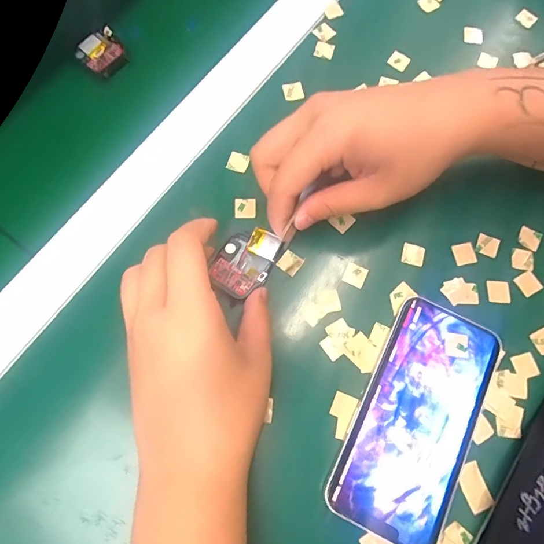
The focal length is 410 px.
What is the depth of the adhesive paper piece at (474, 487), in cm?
25.6
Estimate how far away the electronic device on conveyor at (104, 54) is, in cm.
33.5
